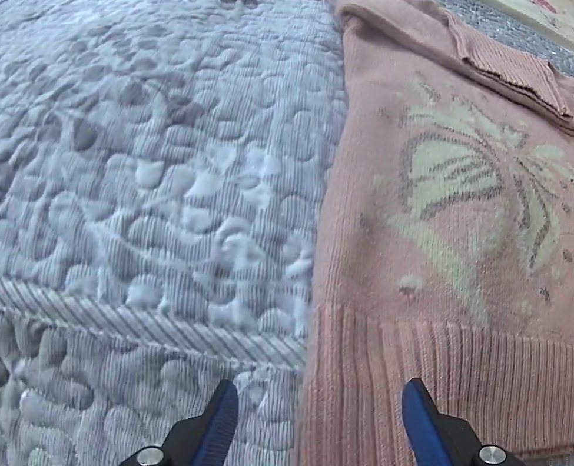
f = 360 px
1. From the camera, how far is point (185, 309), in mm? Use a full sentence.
Along the camera's viewing axis, point (185, 309) is 166 mm out.
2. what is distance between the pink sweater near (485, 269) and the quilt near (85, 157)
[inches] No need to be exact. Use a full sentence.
The segment joining the pink sweater near (485, 269) and the quilt near (85, 157) has a length of 10 in.
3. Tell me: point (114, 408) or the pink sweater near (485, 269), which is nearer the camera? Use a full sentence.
Weighing point (114, 408) against the pink sweater near (485, 269) for camera distance, the nearer is point (114, 408).
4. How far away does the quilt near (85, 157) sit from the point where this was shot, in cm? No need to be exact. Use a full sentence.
The quilt near (85, 157) sits 18 cm from the camera.
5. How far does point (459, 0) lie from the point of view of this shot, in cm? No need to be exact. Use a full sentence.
From the viewpoint of this photo, point (459, 0) is 50 cm away.
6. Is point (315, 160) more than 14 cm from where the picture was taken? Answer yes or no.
Yes
